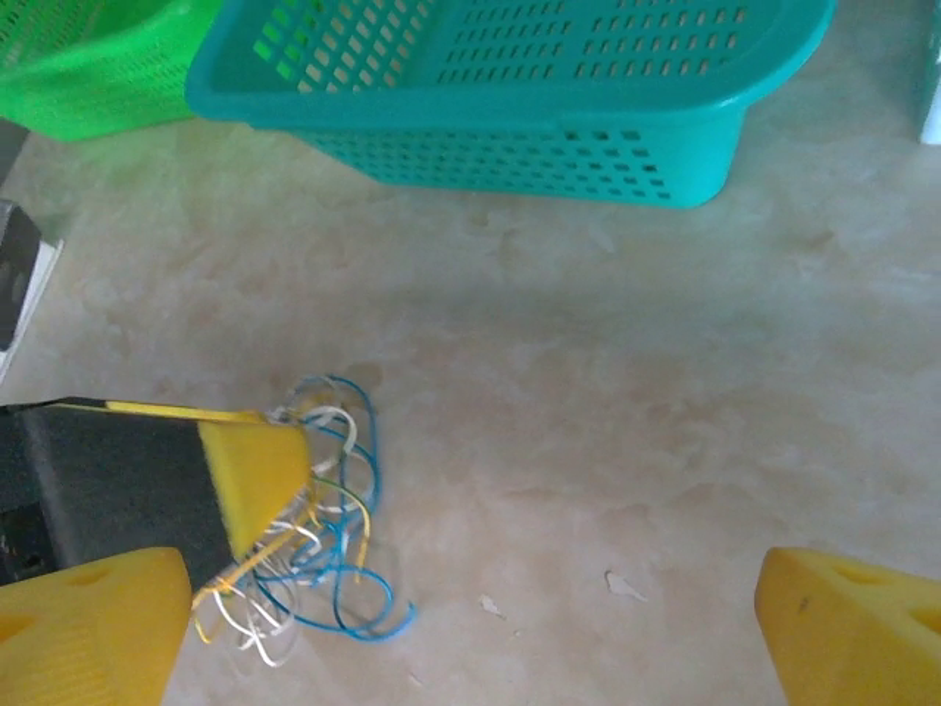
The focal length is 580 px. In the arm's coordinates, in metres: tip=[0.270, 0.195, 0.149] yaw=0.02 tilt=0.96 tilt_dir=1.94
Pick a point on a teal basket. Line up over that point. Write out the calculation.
Teal basket: pixel (590, 99)
Going straight down, the gripper lands at: (640, 599)
Gap right in the image ≈ 0.022 m, ignoring height (the point only appears left of the landing spot because of the viewpoint)
Gap up in the image ≈ 0.128 m
Image right, in the arm's axes = (cos(yaw), sin(yaw)) = (cos(0.02), sin(0.02)) = (1.000, 0.020)
Image up, in the arm's axes = (-sin(yaw), cos(yaw)) = (-0.020, 1.000)
Move = gap right × image right + gap up × image up = 0.022 × (1.000, 0.020) + 0.128 × (-0.020, 1.000) = (0.019, 0.128) m
Goal = tip + move = (0.270, 0.195) + (0.019, 0.128) = (0.289, 0.323) m
Length of the move = √(0.019² + 0.128²) = 0.129 m
Lined up to begin with (within 0.02 m)? 0.129 ≥ 0.02, so no
